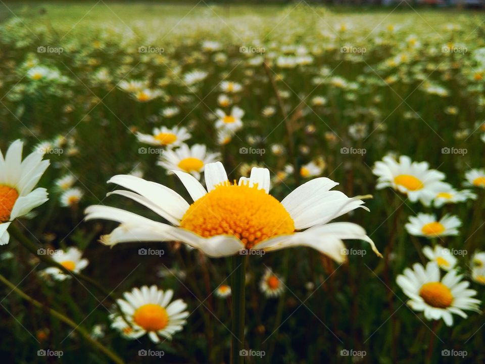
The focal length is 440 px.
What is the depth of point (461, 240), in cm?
25.8
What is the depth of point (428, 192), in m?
0.211
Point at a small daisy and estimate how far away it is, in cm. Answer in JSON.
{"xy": [437, 292], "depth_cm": 18.5}
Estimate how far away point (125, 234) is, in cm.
9.7
